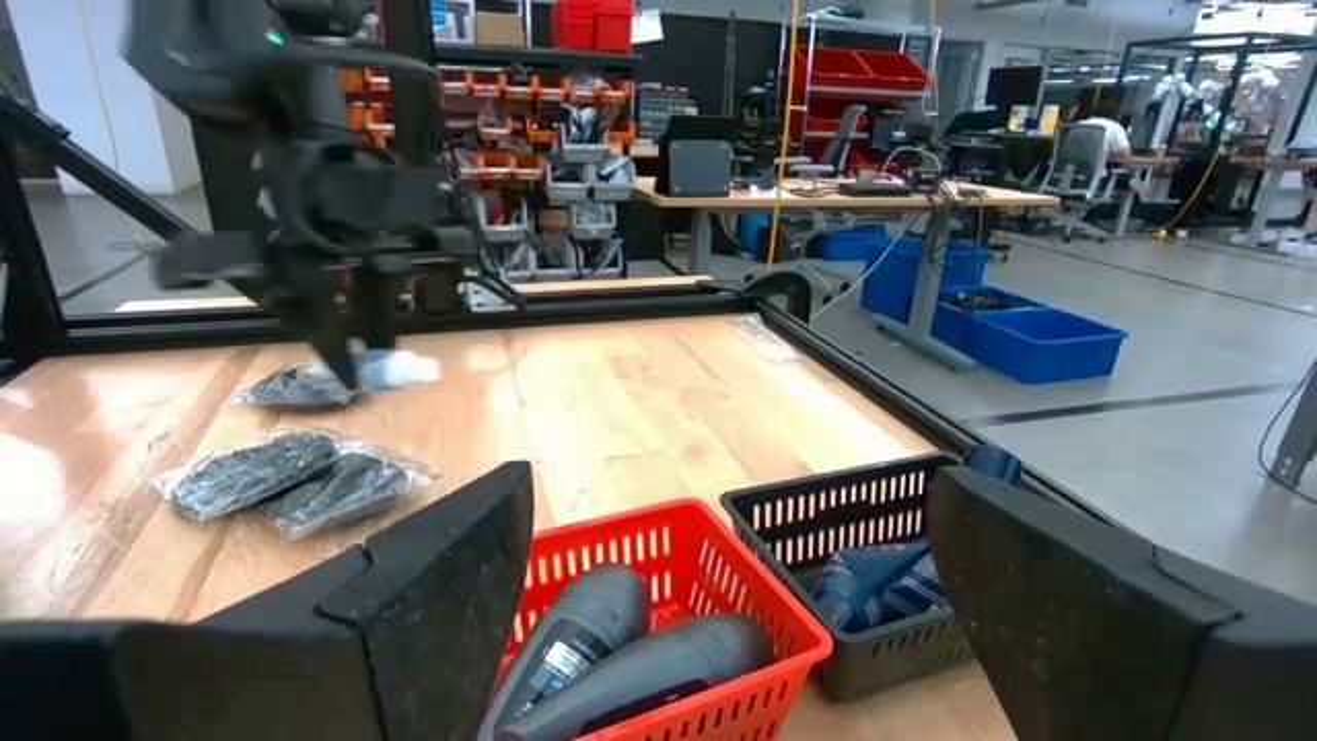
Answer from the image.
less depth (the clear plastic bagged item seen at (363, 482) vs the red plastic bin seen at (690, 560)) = red plastic bin
